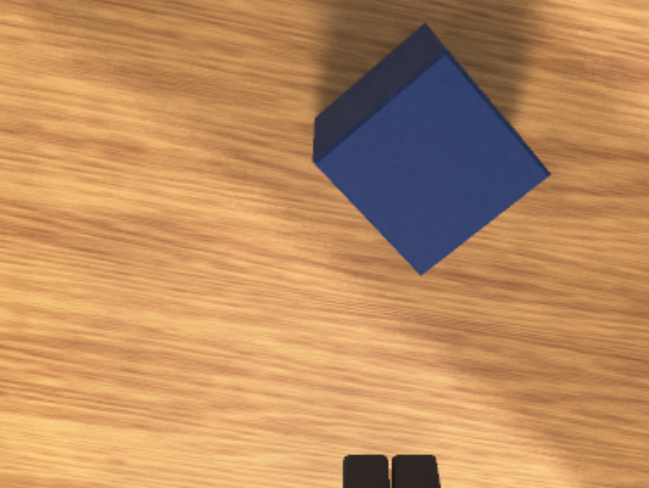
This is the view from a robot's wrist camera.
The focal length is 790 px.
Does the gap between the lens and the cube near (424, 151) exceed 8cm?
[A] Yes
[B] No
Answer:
[A] Yes
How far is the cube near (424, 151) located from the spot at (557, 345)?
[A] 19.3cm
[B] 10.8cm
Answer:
[B] 10.8cm
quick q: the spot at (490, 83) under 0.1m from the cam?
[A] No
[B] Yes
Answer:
[A] No
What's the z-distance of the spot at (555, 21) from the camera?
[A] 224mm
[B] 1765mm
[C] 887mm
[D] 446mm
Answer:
[A] 224mm
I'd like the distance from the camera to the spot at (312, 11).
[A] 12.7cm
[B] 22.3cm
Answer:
[B] 22.3cm
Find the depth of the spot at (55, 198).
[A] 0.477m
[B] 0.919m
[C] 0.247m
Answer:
[C] 0.247m
